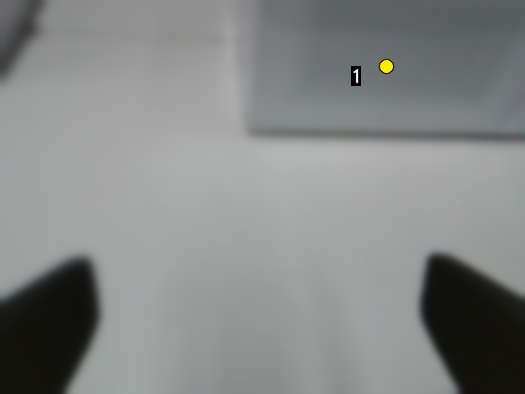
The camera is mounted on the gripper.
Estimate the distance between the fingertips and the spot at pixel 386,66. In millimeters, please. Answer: 414
